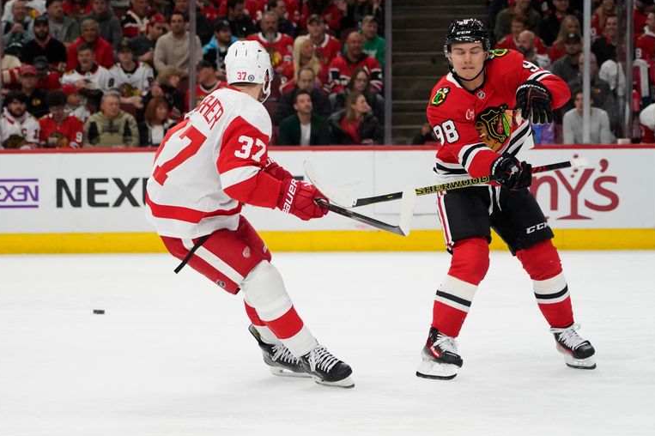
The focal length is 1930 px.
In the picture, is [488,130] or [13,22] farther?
[13,22]

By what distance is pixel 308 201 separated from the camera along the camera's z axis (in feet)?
18.7

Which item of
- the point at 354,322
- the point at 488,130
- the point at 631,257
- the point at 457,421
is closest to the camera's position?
the point at 457,421

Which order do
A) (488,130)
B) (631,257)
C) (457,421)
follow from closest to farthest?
(457,421), (488,130), (631,257)

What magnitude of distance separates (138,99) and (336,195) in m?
8.31

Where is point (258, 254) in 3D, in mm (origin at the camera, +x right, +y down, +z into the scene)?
(-216, 115, 6070)

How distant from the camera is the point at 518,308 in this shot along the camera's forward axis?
351 inches

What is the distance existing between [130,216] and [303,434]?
8.67m

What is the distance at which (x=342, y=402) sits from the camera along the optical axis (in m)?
5.75

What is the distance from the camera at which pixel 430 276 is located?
11.1 meters

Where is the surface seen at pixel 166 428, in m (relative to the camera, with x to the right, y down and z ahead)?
(-0.43, 0.57, 5.21)

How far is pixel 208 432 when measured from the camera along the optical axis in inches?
202

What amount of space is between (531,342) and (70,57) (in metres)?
7.73

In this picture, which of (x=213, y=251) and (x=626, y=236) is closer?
(x=213, y=251)

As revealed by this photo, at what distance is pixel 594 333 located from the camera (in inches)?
304

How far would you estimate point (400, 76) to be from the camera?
1416 centimetres

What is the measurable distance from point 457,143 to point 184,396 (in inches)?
49.4

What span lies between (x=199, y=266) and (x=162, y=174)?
34 centimetres

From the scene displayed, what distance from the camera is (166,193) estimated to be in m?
5.96

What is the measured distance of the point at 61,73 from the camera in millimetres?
14373

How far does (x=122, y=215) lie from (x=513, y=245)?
7.28m

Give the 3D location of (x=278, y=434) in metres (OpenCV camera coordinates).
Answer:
(-0.13, 0.57, 5.07)
